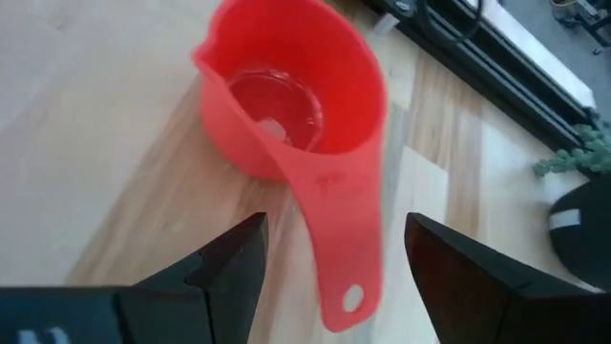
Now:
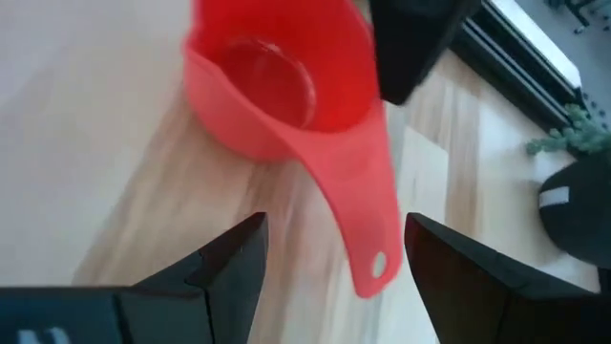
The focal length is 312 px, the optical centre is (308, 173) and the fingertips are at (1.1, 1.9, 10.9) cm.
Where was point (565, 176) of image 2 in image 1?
[575, 197]
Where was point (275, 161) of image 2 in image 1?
[268, 177]
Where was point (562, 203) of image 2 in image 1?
[573, 225]
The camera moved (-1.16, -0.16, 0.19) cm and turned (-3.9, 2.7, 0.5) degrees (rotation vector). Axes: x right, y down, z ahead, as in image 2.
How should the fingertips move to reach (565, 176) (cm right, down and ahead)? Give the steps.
Match in image 1: (575, 197)
Lens distortion: small
With the camera's turn undone = (575, 197) rotated by (3.9, -2.7, -0.5) degrees = (550, 173)
Parallax in x = 550 − 565 = -15 px
Pixels from centre = 550 − 308 = 242 px
Depth = (focal length × move right − pixels from centre × move ahead) / parallax = (312 × (-1.16) − 242 × 0.19) / (-15) = (-361.92 − 45.98) / (-15) = -407.9 / (-15) = 27.2 cm
Right of the camera ≈ 22.8 cm
Down from the camera ≈ 0.3 cm
From the fingertips = (right, down, depth) − fingertips = (22.8, 0.3, 27.2) − (1.1, 1.9, 10.9) = (21.7, -1.6, 16.3) cm
Between the fingers? no
